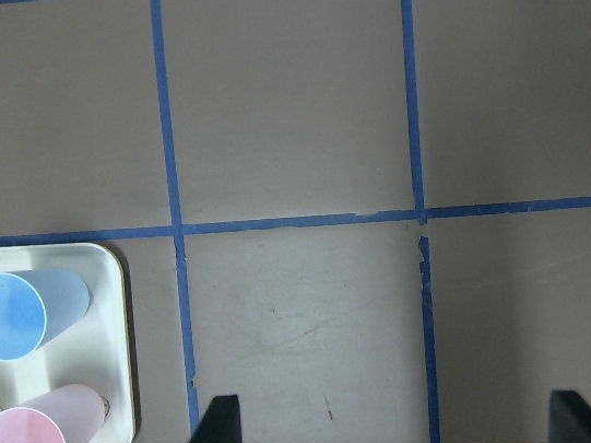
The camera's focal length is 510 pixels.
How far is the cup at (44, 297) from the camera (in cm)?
46.9
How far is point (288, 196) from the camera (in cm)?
49.5
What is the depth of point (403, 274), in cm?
49.5
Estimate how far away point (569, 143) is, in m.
0.478
